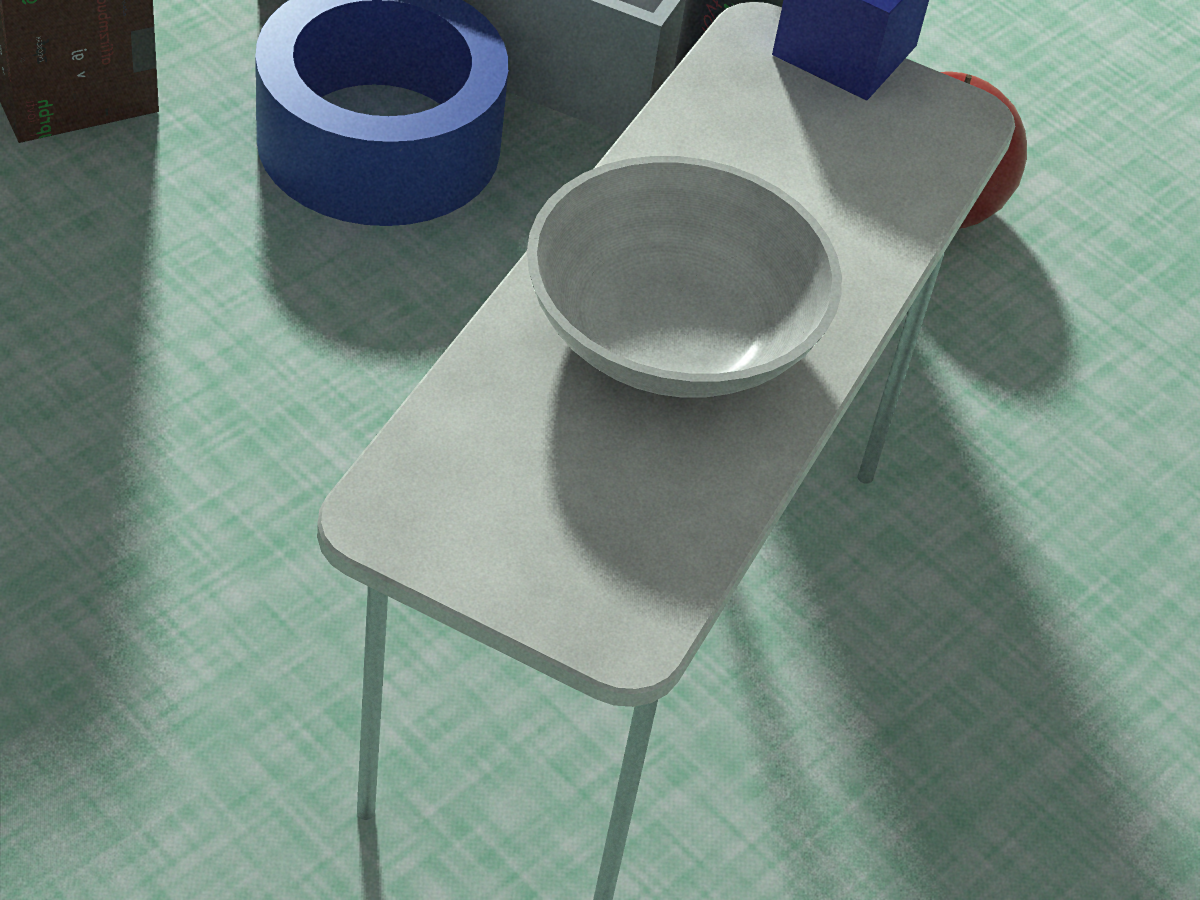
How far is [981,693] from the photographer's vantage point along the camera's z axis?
0.82 metres

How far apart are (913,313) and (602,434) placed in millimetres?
204

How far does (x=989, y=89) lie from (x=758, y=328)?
0.33 m

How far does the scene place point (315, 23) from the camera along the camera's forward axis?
0.96 meters

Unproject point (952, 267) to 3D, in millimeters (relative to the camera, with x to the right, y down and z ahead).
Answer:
(154, -80, 972)

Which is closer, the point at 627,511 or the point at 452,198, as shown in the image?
the point at 627,511

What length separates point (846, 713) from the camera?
812mm

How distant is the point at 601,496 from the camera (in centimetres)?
63.4

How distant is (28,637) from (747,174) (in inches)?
12.27

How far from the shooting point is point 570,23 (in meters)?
0.97

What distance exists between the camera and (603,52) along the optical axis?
0.97m

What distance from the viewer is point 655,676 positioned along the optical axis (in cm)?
59.6

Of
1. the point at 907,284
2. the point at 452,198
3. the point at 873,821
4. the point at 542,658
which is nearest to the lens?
the point at 542,658

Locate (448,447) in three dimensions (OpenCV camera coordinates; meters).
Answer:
(-0.044, -0.001, 0.640)

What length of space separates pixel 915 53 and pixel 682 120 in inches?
13.92

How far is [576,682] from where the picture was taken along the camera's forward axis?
1.957 ft

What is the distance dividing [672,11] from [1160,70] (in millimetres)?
267

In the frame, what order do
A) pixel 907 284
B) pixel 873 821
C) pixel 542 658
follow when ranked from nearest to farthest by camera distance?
pixel 542 658 < pixel 907 284 < pixel 873 821

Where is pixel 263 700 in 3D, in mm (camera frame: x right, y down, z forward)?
(-119, 89, 789)

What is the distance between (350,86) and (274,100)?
0.282 feet

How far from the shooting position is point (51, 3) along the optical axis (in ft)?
2.99

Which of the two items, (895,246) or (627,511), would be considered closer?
(627,511)
